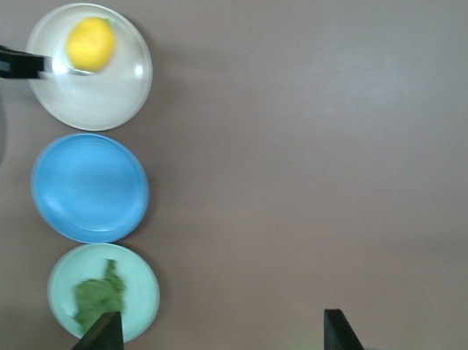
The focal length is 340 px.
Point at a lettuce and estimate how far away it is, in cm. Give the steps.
Location: (97, 298)
Edge pixels: (75, 307), (122, 281)
Size in the image = √((122 - 75)² + (307 - 281)²) = 54 px
Real size ≈ 9.9 cm
Depth = focal length × real size / size in the image = 340 × 9.9 / 54 = 62.3 cm
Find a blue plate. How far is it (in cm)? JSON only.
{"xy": [90, 187], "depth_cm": 60.8}
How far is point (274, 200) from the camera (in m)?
0.623
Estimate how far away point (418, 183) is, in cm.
61.8
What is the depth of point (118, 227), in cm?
61.4
